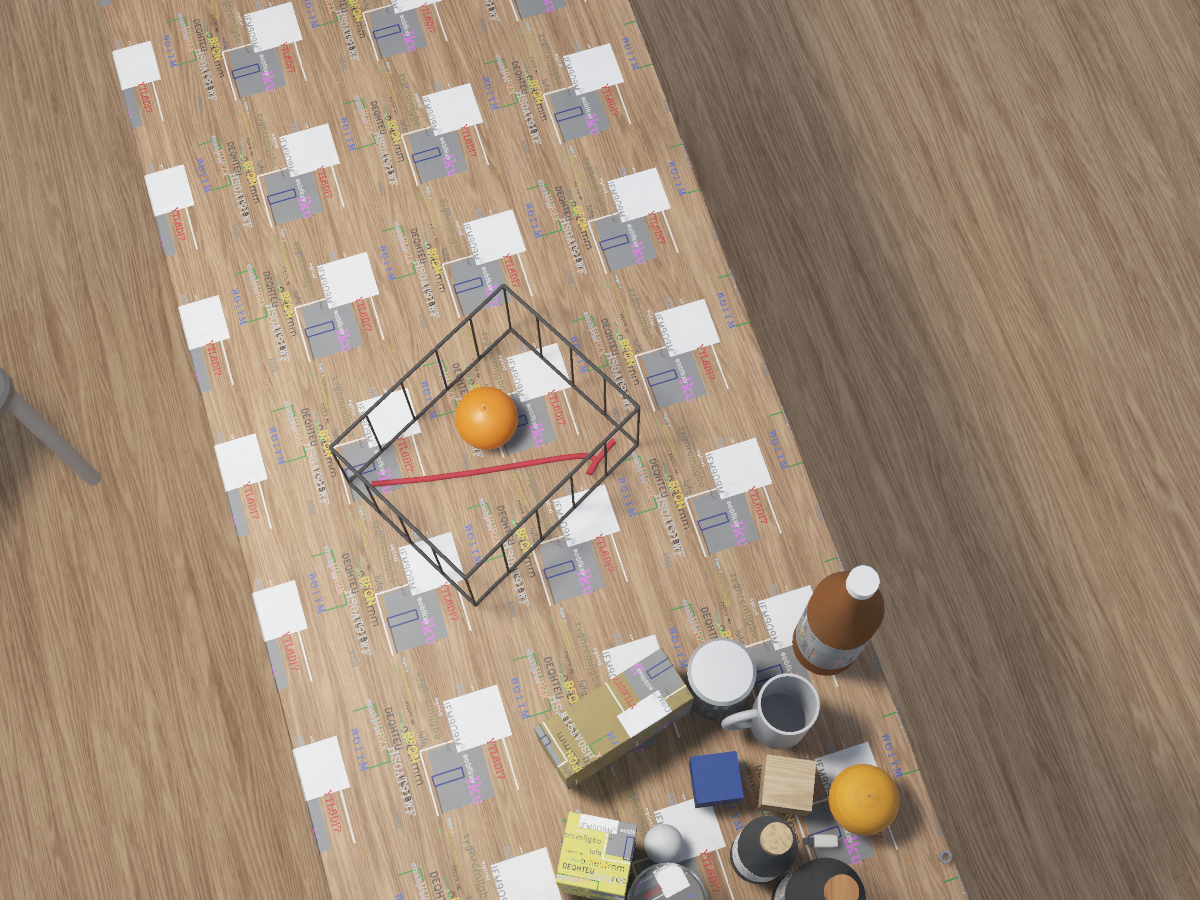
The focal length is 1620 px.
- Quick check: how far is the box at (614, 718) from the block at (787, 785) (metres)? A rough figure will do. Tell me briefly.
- About 0.2 m apart.
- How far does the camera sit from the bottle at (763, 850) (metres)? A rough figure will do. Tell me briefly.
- Estimated at 1.6 m.
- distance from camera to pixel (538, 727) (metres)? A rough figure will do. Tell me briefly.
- About 1.7 m.
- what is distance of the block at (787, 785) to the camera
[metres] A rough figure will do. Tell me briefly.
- 1.7 m, roughly.
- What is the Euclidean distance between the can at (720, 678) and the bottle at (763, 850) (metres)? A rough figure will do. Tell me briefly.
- That's roughly 0.2 m.
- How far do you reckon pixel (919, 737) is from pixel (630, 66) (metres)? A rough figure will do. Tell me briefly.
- 1.2 m
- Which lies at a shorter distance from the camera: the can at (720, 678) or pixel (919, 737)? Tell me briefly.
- The can at (720, 678) is closer to the camera.
